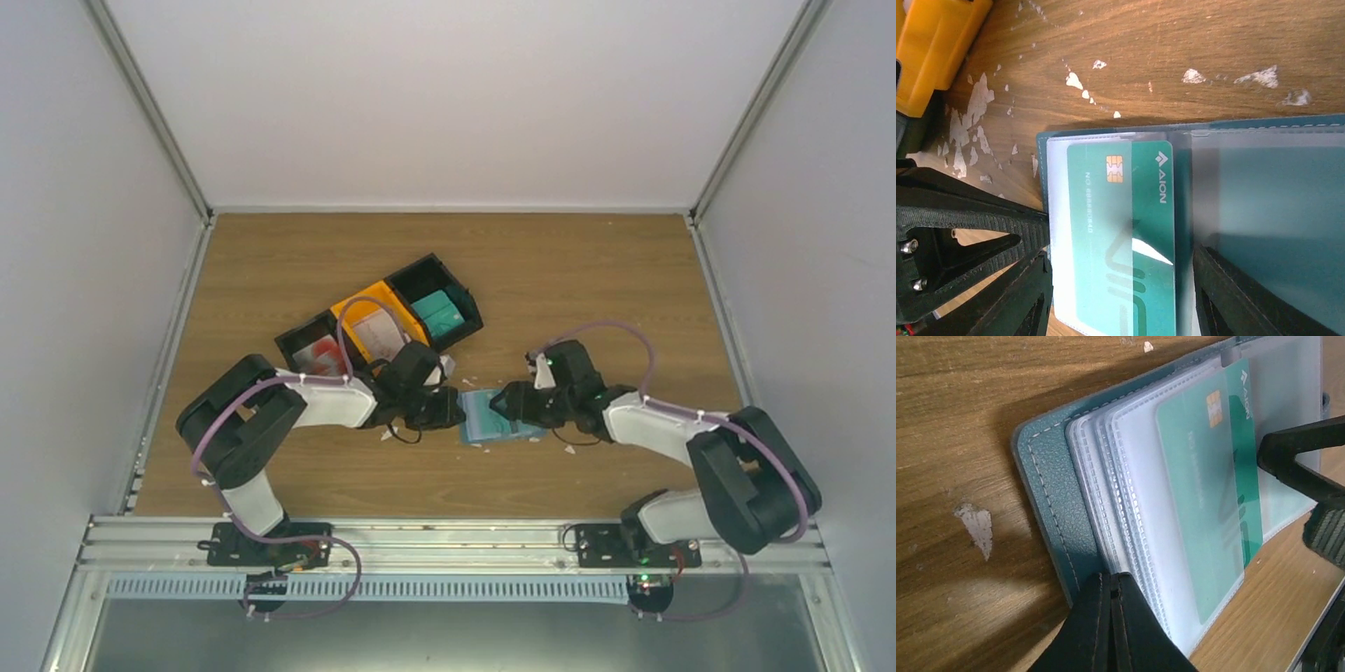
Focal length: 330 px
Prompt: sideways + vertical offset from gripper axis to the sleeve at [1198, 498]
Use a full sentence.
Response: To aim the arm at the sleeve at [1198, 498], jog it 2.8 centimeters right and 2.0 centimeters up.

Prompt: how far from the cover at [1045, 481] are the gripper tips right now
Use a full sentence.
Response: From the end effector fingertips to the cover at [1045, 481] it is 4.0 centimeters.

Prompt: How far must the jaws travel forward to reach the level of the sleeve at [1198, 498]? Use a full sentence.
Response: Measured along the approach axis, the fingertips are short of the sleeve at [1198, 498] by 2.2 centimeters.

